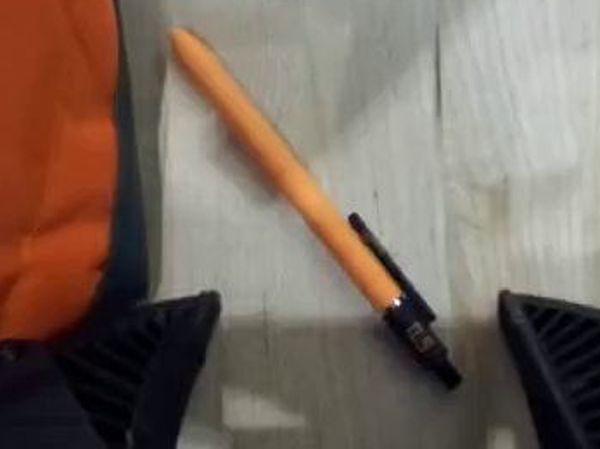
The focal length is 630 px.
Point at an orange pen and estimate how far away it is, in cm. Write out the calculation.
Location: (301, 196)
Edges: (172, 34), (461, 375)
Size in pixels = sqrt((461 - 172)^2 + (375 - 34)^2) = 447 px
Real size: about 14.6 cm
Distance = focal length * real size / size in pixels = 630 * 14.6 / 447 = 20.6 cm
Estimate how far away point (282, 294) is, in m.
0.210
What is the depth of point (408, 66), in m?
0.211
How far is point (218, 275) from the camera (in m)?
0.210
